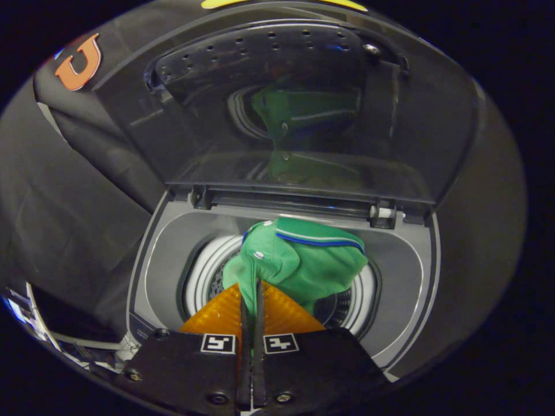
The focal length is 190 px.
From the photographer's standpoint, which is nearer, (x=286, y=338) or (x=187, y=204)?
(x=286, y=338)

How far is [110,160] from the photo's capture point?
0.537m

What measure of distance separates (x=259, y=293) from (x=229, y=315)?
3.1 centimetres

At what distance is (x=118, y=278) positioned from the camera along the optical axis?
756 millimetres

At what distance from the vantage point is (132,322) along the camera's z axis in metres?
0.160

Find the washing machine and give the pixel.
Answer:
(402, 271)

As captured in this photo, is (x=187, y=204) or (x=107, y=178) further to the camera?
(x=107, y=178)

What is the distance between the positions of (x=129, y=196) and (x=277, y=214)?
2.986 ft

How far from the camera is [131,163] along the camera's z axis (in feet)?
1.990

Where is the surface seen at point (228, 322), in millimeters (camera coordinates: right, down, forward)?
(-25, 73, 82)

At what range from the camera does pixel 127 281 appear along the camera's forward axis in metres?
0.824

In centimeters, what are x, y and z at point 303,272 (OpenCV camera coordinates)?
(2.2, 5.9, 14.2)

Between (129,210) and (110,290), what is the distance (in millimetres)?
680

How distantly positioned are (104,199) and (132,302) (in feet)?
2.474

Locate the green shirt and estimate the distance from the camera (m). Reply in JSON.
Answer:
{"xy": [303, 263], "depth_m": 0.142}

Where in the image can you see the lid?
(295, 109)

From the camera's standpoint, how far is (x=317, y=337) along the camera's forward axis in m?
0.062

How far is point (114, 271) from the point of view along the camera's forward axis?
0.727 meters

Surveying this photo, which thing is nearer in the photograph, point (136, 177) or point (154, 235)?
point (154, 235)

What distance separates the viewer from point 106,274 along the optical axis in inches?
26.59
